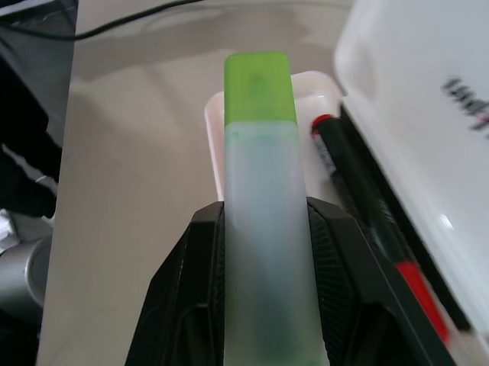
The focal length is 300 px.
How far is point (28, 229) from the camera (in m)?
0.873
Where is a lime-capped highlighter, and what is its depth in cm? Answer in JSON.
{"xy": [272, 310], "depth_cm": 7.7}
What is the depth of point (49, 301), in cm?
16.6
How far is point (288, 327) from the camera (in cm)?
7.6
